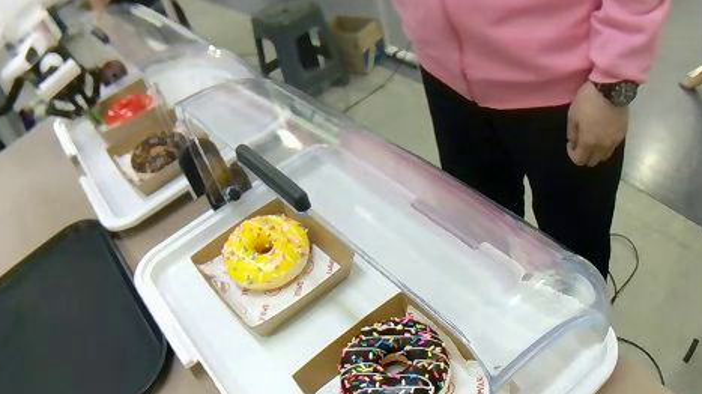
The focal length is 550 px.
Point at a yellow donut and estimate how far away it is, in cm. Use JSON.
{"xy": [265, 253], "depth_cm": 57.9}
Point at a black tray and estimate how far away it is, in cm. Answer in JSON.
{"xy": [65, 345], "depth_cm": 58.0}
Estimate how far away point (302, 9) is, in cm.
255.2
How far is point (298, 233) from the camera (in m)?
0.58
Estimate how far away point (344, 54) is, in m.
2.70
